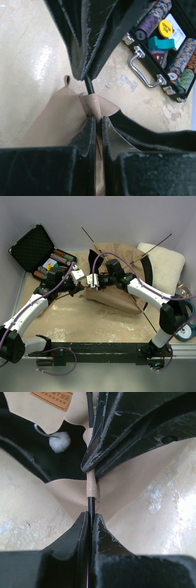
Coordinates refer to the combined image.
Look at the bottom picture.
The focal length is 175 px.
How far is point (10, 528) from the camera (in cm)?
33.0
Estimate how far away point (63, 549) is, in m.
0.078
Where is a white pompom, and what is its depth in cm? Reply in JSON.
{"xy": [59, 441], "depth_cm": 28.3}
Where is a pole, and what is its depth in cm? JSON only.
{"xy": [90, 505], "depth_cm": 14.0}
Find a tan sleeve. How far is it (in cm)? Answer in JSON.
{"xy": [91, 484], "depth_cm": 14.0}
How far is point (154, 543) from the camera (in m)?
0.314
